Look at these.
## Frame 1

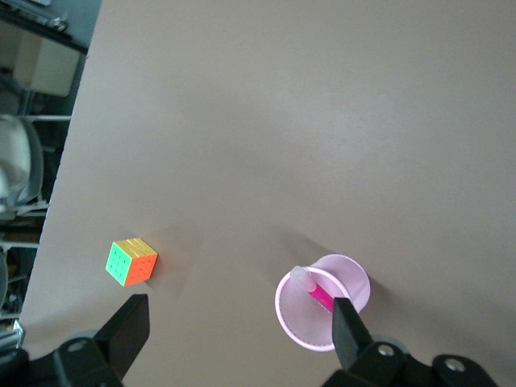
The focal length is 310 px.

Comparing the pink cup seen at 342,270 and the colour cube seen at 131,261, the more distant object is the colour cube.
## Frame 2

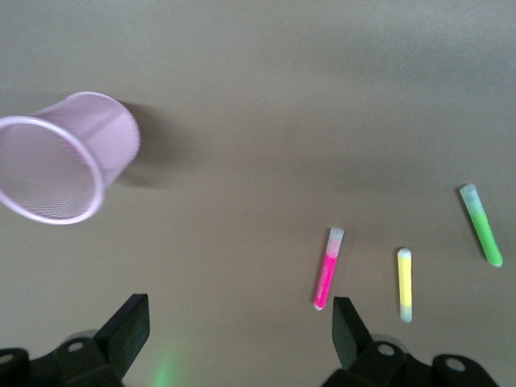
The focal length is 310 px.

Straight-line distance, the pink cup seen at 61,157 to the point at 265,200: 8.4 inches.
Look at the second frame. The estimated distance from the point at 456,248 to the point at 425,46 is 9.8 inches.
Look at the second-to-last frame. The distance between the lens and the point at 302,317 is 15.1 inches.
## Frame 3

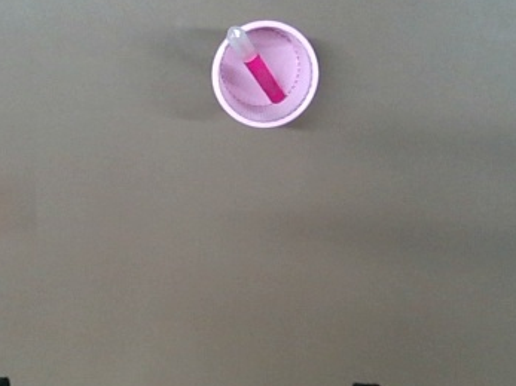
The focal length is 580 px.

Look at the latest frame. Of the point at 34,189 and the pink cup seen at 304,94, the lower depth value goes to the pink cup seen at 304,94.
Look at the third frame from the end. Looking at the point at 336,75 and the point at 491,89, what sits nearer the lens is the point at 491,89.
